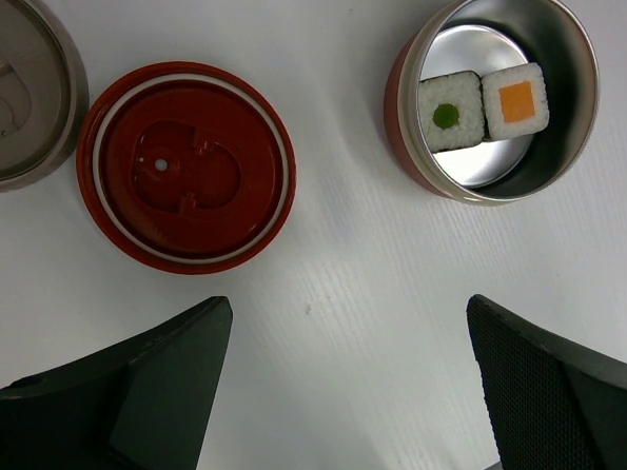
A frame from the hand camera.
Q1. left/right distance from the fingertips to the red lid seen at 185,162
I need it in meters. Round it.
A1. Left 0.09m.

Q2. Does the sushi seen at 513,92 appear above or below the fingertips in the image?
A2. Above.

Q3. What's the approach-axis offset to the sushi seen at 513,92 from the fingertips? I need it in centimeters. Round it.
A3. 15cm.

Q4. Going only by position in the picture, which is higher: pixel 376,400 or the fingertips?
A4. The fingertips.

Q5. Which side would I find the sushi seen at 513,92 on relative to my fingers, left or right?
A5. Right.

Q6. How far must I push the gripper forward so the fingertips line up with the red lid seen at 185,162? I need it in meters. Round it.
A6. 0.11m.

